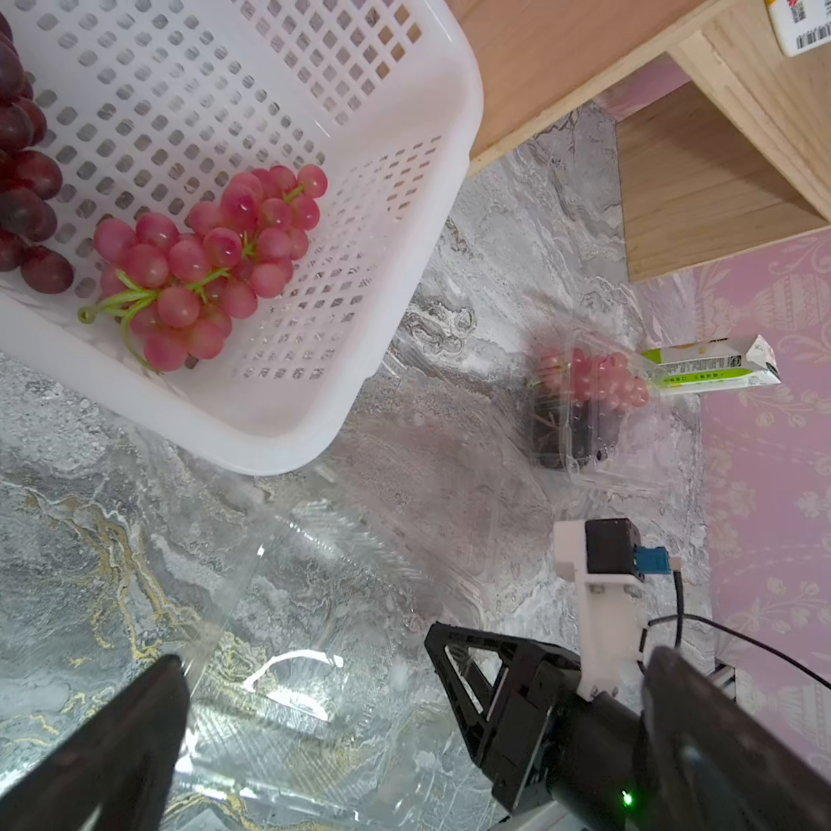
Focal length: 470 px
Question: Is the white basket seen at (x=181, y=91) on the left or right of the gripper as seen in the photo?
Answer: left

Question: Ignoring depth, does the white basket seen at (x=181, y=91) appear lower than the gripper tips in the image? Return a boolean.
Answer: false

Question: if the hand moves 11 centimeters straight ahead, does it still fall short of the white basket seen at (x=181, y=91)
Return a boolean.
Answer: true

